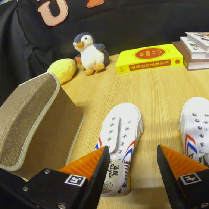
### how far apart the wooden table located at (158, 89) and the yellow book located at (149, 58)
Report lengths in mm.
183 mm

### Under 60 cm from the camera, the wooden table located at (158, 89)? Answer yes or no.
Yes

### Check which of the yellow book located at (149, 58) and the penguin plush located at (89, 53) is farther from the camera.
The penguin plush

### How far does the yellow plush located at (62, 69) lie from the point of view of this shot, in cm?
55.6 cm

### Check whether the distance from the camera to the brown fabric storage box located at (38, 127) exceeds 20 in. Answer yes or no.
No

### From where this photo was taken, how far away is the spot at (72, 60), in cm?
61.3 cm

